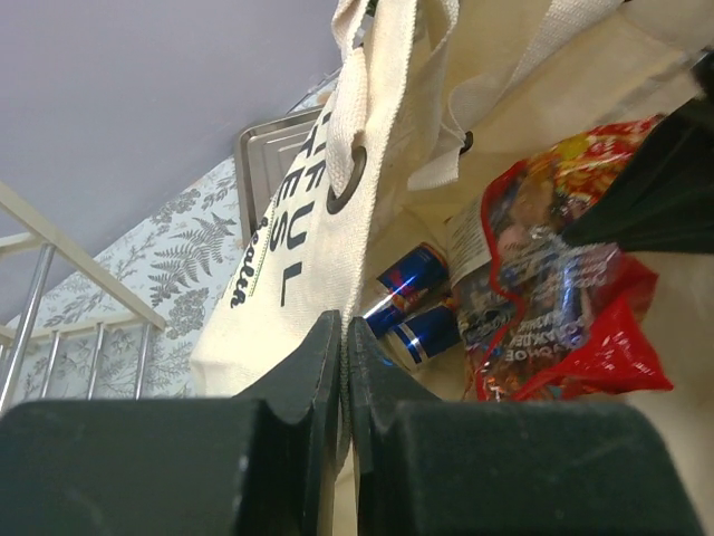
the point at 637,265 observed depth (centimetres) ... 23
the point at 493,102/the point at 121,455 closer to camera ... point at 121,455
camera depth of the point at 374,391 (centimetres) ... 8
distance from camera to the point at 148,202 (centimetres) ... 64
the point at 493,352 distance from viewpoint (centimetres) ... 27
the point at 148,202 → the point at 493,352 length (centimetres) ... 56
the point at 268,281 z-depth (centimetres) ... 19
